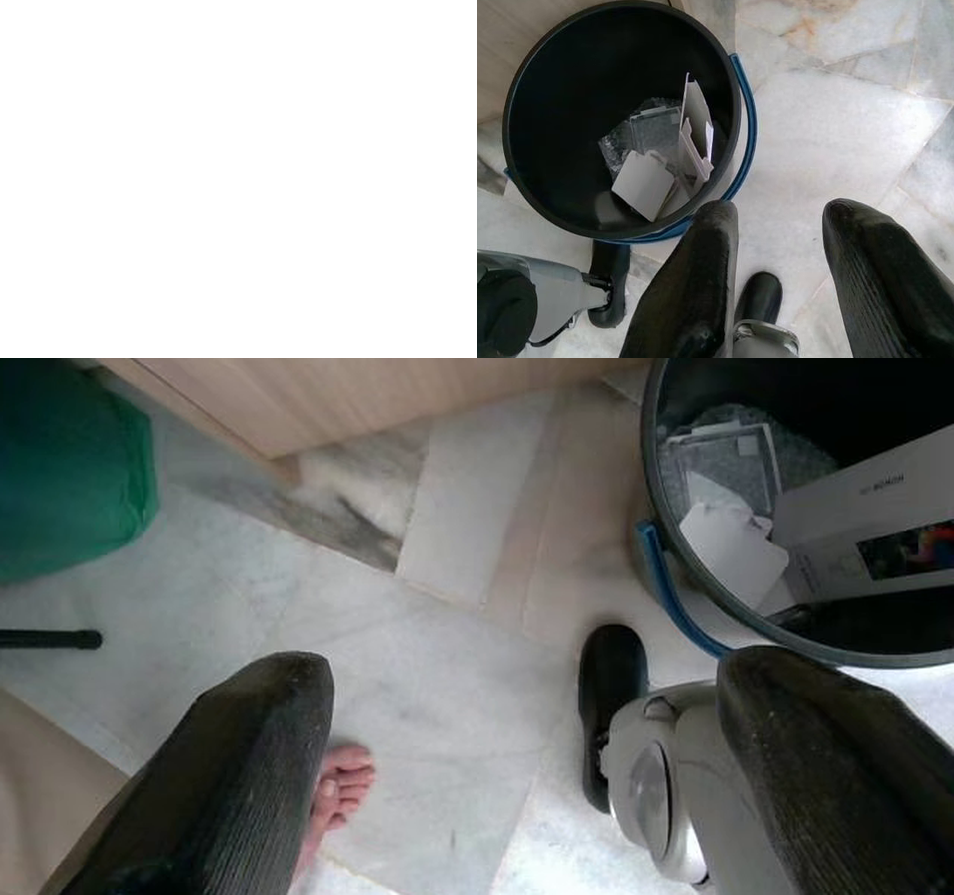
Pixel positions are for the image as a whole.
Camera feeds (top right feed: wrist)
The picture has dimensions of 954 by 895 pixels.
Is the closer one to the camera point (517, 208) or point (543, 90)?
point (543, 90)

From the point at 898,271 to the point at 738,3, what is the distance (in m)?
0.741

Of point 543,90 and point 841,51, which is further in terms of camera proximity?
point 841,51

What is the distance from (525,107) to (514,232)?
34.4 cm

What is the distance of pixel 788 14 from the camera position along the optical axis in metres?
0.693

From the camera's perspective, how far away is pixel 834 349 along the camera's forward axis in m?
0.609

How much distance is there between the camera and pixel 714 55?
0.442 m

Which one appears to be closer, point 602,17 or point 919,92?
point 602,17

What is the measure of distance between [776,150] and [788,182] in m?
0.064

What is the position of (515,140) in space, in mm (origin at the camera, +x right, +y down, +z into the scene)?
(-249, -48, 452)

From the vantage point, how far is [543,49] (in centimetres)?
46.3

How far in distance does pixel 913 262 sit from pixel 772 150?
2.008 ft

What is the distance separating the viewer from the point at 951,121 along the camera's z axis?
0.636 m

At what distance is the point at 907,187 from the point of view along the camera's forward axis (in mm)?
632

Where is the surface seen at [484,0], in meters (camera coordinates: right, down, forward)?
(-0.271, -0.209, 0.430)

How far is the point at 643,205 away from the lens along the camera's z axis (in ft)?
2.000

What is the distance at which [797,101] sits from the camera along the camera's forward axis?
67.2 centimetres
